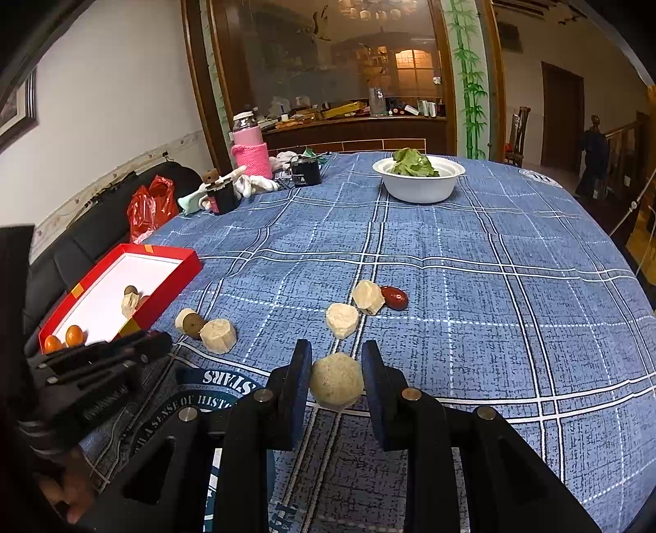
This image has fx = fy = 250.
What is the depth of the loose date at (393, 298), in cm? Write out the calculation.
Actual size ≈ 2.3 cm
Edges: (382, 295), (408, 303)
Size in pixels = √((408 − 382)² + (303 − 295)²) = 27 px
Depth = focal length × actual size ÷ size in pixels = 250 × 2.3 ÷ 27 = 21.3 cm
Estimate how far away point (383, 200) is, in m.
0.388
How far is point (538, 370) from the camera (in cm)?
13.6
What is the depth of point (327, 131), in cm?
110.0
